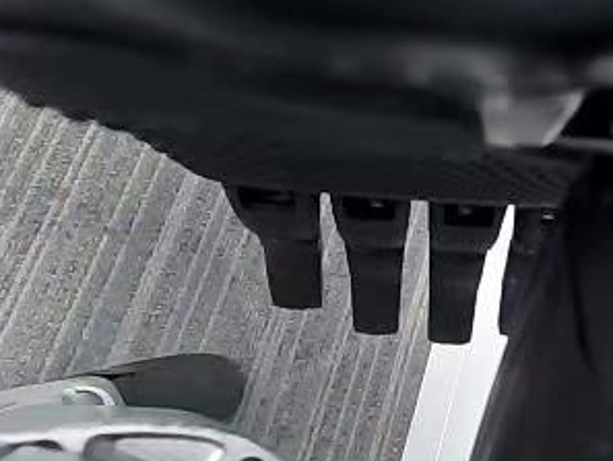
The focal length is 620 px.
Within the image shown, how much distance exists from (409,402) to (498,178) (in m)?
0.570

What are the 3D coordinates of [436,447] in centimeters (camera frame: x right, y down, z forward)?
(11.4, 19.9, 54.7)

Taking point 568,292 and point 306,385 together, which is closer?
point 568,292

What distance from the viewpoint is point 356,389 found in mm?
603

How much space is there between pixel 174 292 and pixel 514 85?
570 mm

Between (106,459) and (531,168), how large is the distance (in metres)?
0.086

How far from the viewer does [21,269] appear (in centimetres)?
59.7

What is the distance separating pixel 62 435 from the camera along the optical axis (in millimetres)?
127

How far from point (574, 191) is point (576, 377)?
1.8 centimetres

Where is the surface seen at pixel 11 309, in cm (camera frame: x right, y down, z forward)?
(-23.2, 6.9, 58.3)

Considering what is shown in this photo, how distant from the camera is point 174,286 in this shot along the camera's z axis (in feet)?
1.984

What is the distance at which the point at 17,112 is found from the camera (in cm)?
64.0

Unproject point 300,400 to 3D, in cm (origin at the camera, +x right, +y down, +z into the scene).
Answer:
(-0.8, 15.8, 58.8)

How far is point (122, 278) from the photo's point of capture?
60.3 cm

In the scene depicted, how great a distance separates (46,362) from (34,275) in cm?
7.5

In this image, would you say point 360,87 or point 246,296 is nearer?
point 360,87

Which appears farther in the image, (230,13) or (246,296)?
(246,296)

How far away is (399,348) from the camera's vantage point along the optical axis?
62.8 cm

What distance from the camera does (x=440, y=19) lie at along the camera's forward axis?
0.049 meters

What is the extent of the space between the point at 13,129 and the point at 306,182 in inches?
23.50

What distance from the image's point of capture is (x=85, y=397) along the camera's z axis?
0.540 m
